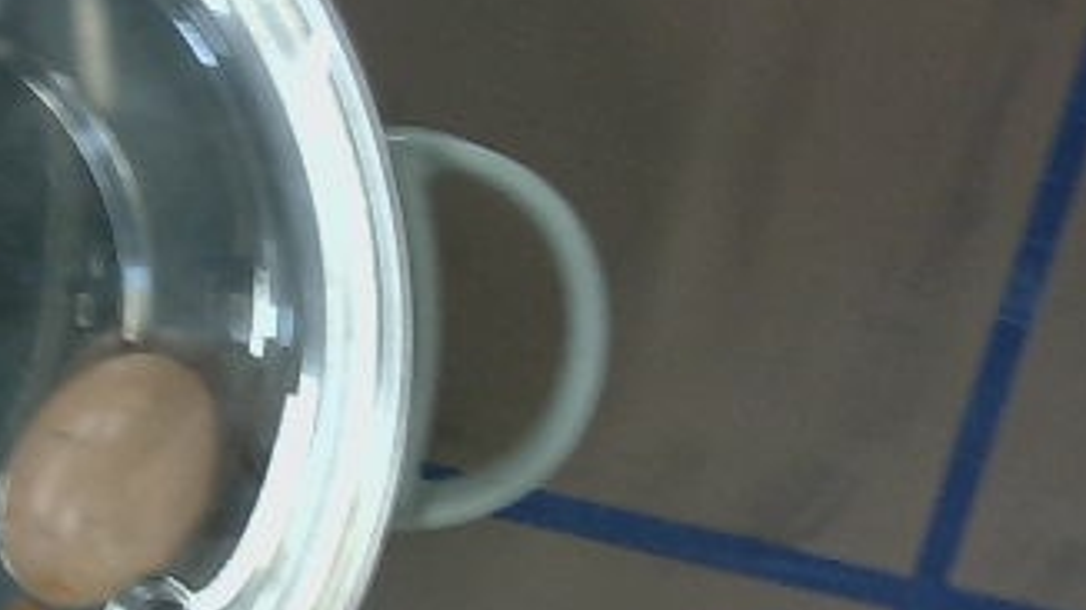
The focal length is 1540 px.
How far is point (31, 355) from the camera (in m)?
0.34
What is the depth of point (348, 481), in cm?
27.9
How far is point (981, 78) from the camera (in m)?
0.38
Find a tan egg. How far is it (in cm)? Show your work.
Position in the image: (111, 478)
Opposite edges: (33, 596), (185, 369)
Apparent span = sqrt((185 - 33)^2 + (596 - 369)^2) = 273 px
Real span ≈ 5.5 cm
Distance = focal length * real span / apparent span = 1540 * 5.5 / 273 = 31.0 cm
